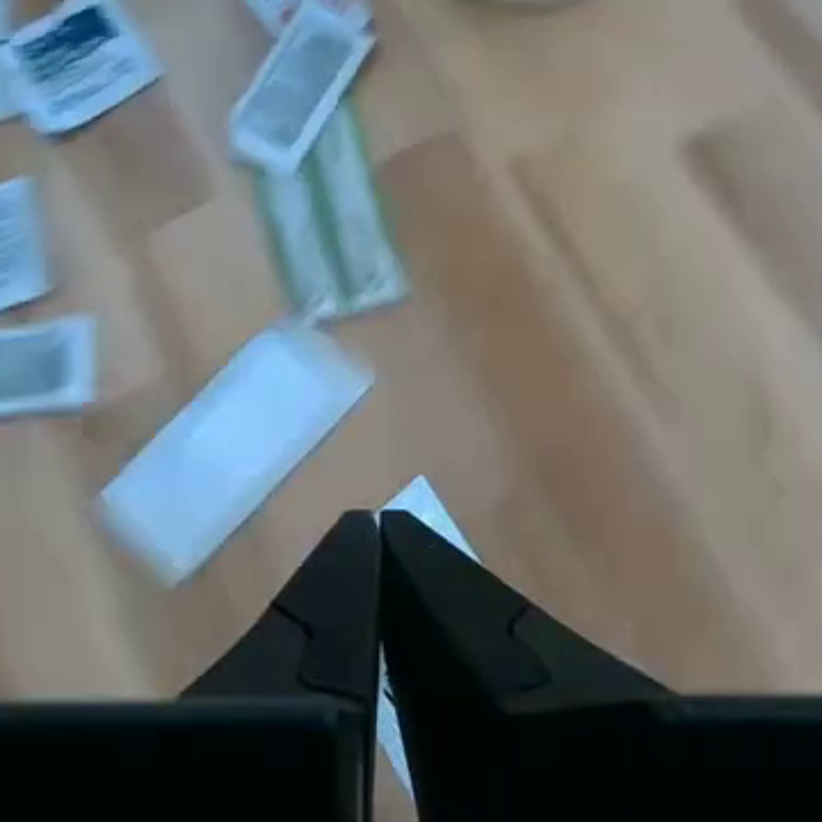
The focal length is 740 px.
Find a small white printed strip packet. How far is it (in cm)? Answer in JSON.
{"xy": [288, 387], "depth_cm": 23.9}
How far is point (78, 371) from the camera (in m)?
0.254
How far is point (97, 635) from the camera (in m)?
0.235
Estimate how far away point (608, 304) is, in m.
0.229
